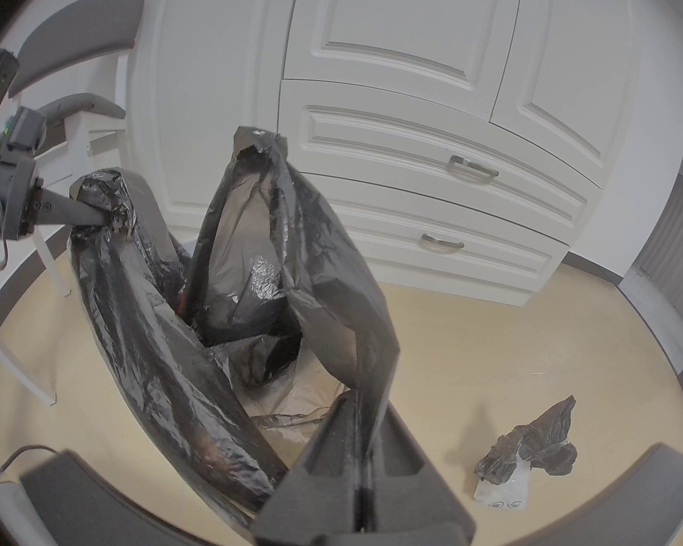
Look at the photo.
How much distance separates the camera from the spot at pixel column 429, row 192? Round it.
41 centimetres
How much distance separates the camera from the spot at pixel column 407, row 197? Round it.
43 centimetres
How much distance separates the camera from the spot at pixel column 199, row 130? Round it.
38 centimetres
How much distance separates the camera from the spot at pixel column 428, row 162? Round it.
38 centimetres
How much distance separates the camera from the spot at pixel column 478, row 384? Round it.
37 centimetres
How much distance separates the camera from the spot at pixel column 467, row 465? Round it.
24 centimetres
